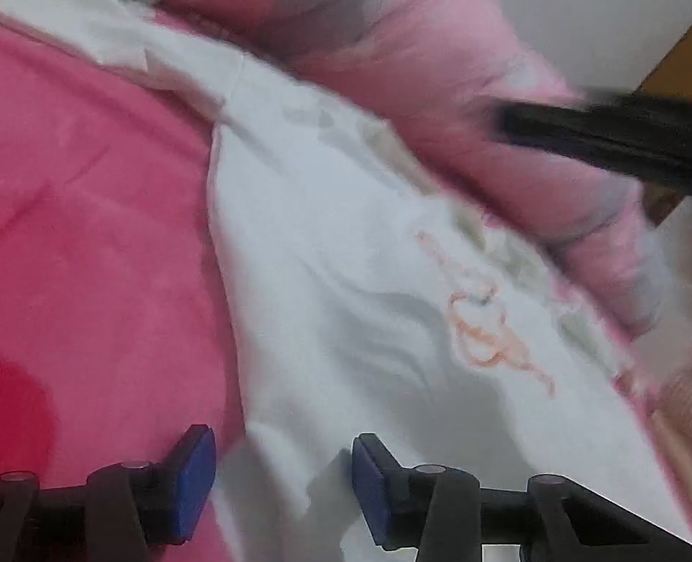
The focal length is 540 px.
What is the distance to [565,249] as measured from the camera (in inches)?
37.40

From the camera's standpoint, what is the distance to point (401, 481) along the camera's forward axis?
103mm

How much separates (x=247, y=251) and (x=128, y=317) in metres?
0.070

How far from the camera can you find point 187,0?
514 mm

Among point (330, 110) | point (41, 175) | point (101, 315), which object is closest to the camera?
point (101, 315)

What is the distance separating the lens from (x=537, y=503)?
8.5 cm

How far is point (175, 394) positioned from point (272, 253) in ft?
0.307

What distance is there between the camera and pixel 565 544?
70 millimetres

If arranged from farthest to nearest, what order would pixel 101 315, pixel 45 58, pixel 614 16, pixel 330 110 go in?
pixel 614 16
pixel 330 110
pixel 45 58
pixel 101 315

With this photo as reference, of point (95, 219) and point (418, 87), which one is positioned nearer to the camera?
point (95, 219)

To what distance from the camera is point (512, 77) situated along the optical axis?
2.232 feet

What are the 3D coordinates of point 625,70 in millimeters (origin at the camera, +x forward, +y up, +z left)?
(2443, 1120, -1494)

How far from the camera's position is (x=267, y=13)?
541 millimetres

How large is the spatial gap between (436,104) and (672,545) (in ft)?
2.068

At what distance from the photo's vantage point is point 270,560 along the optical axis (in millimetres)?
122

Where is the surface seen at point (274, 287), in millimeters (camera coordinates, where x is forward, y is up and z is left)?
(208, -3, 27)

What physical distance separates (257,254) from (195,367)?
2.71 inches

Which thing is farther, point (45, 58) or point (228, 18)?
point (228, 18)

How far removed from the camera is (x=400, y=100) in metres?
0.629

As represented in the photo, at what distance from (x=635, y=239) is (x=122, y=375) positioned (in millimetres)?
1100

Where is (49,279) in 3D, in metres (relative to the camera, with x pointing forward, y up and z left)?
(0.147, 0.001, 0.089)

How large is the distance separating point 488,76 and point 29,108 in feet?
1.889
